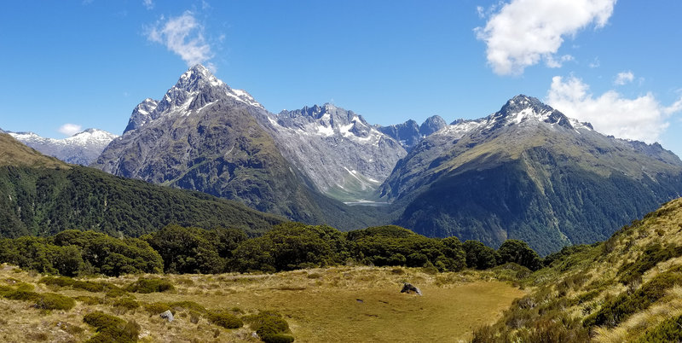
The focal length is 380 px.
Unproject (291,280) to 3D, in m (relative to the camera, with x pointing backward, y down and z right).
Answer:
(-53.56, 15.32, -6.91)

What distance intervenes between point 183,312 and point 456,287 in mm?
38170

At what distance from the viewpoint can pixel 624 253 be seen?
42.6 metres

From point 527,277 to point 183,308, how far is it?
55.1 meters

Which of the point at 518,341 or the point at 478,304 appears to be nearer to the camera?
the point at 518,341

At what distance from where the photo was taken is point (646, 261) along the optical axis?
31531mm

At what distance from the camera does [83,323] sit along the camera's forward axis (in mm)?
24500

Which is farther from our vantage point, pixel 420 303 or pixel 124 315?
pixel 420 303

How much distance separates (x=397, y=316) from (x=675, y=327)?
26.6 m

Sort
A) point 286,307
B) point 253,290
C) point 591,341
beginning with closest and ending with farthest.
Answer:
point 591,341, point 286,307, point 253,290

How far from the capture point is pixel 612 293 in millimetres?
26250

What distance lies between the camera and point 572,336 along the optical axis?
18.9 metres

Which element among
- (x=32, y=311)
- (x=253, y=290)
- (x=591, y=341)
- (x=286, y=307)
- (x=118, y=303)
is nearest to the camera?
(x=591, y=341)

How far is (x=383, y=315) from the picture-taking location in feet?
124

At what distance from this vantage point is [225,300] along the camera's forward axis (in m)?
40.2

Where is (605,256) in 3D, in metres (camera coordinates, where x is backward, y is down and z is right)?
(-49.00, 10.94, 34.12)

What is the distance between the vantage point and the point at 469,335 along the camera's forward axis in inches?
1196

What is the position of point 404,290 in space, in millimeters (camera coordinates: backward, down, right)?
(-47969, 15009, 8015)

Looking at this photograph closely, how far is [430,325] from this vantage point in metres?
34.8

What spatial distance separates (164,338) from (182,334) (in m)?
1.39

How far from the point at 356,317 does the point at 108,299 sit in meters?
21.7

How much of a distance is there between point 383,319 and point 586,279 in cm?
2052

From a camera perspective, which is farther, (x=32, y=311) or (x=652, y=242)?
(x=652, y=242)
